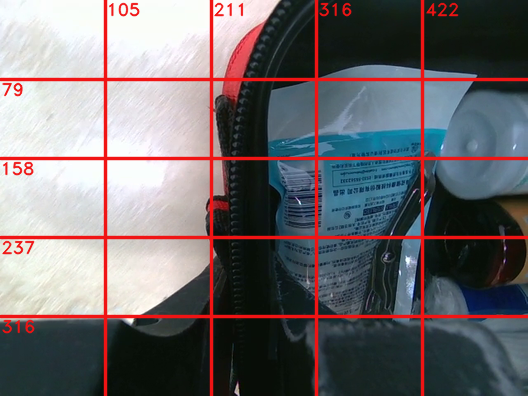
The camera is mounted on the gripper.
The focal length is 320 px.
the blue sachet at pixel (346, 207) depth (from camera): 5.7 in
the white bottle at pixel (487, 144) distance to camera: 5.6 in
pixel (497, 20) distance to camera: 5.6 in
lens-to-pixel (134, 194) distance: 6.0 in
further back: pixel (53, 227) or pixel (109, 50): pixel (53, 227)
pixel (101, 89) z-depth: 5.3 in
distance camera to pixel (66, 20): 4.9 in
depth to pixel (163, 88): 5.5 in
